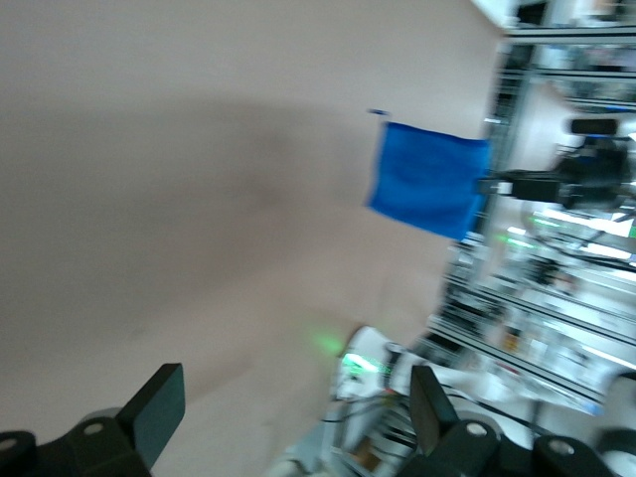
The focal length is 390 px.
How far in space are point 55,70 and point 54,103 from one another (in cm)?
3.3

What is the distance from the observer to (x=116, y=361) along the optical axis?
1.735ft

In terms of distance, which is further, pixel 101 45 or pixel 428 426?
pixel 101 45

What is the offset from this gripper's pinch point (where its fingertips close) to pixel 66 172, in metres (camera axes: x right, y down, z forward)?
(-0.267, -0.139, 0.251)

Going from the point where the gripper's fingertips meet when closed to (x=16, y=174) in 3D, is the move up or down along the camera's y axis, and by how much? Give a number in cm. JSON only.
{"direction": "up", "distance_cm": 13.1}

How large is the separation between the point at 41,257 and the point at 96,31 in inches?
9.84

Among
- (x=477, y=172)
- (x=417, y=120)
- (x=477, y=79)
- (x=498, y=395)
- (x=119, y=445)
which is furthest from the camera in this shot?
(x=477, y=79)

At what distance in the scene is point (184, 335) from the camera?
24.08 inches

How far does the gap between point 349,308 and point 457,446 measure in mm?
946

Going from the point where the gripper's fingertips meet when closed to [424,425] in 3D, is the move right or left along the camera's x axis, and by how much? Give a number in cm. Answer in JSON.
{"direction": "right", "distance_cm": 4.5}

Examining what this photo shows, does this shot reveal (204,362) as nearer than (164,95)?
No

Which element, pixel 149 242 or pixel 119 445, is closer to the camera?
pixel 119 445

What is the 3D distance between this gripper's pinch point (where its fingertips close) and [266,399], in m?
0.747

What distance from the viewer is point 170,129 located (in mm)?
494

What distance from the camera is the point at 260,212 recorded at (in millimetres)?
666

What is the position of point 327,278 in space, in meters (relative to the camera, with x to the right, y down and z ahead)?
(0.015, 0.084, 0.903)

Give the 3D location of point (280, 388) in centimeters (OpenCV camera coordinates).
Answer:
(-9.2, 33.2, 87.7)

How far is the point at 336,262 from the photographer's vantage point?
0.915m

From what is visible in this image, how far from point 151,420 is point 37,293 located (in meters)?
0.400

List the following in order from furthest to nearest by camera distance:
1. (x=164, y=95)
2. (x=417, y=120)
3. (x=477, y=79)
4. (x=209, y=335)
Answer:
(x=477, y=79) → (x=417, y=120) → (x=209, y=335) → (x=164, y=95)

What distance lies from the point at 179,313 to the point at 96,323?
0.122 meters

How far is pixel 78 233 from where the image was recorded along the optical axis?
0.442 metres

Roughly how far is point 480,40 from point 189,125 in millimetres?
1110

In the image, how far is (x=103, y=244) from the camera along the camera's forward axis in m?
0.469

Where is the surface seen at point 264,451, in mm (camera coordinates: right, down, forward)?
(-133, 494, 905)

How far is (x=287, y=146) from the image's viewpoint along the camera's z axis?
26.52 inches

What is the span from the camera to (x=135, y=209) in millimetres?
488
